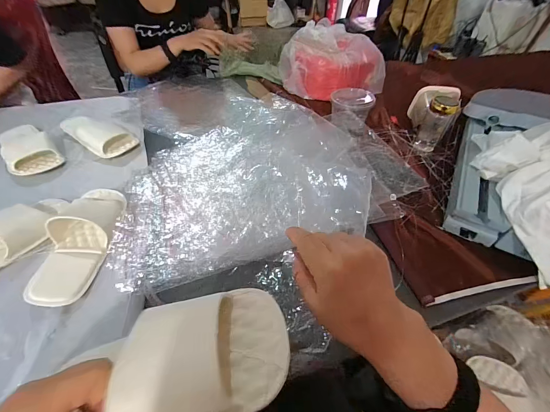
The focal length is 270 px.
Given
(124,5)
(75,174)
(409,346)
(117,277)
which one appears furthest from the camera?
(124,5)

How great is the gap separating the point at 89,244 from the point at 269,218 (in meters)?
0.317

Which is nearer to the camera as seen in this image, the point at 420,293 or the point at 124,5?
the point at 420,293

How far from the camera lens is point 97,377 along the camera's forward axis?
0.602ft

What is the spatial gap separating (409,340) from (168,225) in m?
0.406

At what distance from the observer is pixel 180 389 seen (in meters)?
0.186

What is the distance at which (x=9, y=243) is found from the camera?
1.453ft

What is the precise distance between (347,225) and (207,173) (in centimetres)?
31.7

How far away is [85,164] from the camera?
0.638 meters

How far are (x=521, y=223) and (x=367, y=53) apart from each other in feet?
2.274

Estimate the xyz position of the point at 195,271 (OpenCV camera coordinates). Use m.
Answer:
(-0.127, 0.105, 0.431)

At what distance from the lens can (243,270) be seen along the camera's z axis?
1.426ft

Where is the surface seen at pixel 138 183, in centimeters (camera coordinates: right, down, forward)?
(-29.7, -4.9, 58.6)

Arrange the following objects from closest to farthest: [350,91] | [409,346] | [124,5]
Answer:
[409,346]
[350,91]
[124,5]

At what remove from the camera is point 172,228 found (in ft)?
1.574

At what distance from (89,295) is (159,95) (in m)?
0.737

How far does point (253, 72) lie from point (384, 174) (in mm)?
725

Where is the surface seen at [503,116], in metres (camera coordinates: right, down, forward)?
(0.561, -0.219, 0.659)

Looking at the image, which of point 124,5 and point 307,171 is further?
point 124,5

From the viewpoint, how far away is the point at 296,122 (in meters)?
0.668

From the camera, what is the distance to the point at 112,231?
1.544 feet

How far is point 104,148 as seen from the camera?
648 millimetres

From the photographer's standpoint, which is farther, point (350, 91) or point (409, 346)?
point (350, 91)
